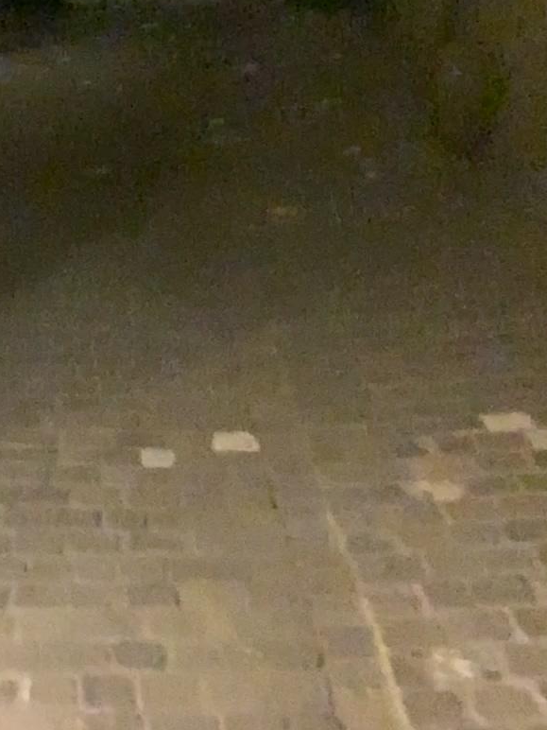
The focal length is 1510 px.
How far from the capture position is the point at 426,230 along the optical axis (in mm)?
5016

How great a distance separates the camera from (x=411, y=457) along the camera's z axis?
10.8 ft

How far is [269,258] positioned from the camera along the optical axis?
471 cm

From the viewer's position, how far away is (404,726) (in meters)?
2.33

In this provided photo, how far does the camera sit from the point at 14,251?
184 inches

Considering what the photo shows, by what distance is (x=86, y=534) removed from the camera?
9.41 ft

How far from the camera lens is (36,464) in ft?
10.4

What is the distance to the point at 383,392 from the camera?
3.64 m

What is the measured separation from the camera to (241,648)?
252 centimetres
